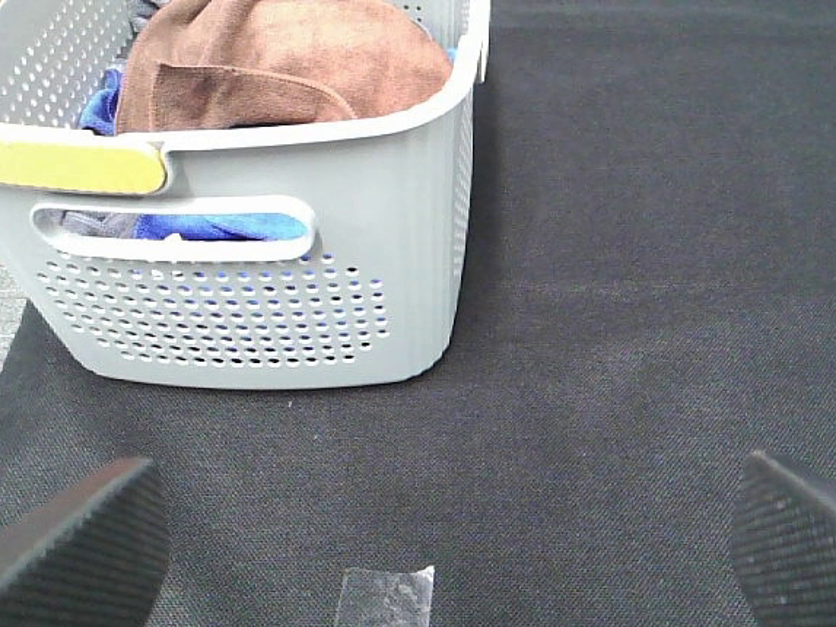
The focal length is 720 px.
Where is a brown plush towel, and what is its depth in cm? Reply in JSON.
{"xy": [277, 57], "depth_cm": 45.8}
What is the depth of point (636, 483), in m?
0.38
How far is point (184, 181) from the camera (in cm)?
27.9
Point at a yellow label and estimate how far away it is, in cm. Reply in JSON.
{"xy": [73, 158], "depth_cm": 26.4}
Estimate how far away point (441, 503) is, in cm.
37.5
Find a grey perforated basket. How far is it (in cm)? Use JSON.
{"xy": [251, 299], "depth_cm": 34.6}
